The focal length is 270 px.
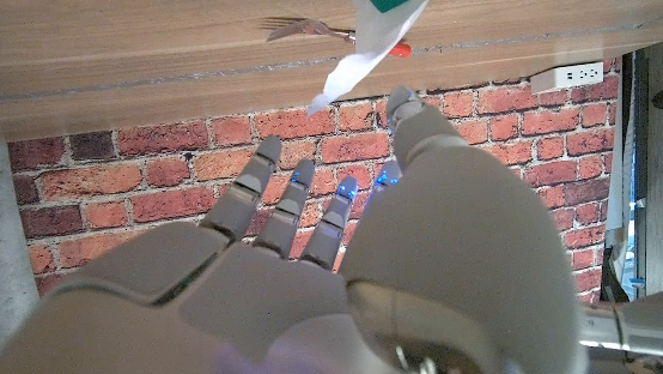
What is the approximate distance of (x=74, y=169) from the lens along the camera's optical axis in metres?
0.578

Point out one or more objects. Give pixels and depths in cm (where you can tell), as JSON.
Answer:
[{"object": "fork", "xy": [304, 28], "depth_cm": 27.7}, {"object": "loose strip", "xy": [358, 55]}]

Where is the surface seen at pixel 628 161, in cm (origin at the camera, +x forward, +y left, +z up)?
(157.5, -176.8, 13.8)

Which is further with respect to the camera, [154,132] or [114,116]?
[154,132]

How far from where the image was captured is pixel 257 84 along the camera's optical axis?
17.03 inches

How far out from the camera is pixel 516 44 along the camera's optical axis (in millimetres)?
440

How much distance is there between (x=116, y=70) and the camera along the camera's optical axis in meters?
0.310

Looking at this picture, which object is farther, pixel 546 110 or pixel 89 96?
pixel 546 110

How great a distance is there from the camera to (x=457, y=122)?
702mm

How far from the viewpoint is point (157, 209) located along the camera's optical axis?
611 mm

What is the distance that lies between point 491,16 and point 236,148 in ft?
1.708

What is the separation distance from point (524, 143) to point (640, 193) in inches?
61.65

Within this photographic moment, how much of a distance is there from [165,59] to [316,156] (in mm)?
386

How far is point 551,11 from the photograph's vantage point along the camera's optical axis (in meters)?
0.337

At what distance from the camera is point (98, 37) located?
0.242 metres

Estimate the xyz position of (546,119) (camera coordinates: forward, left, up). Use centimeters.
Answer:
(74.5, -59.9, 17.3)

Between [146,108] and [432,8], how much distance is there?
467 millimetres

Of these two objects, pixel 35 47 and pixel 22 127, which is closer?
pixel 35 47
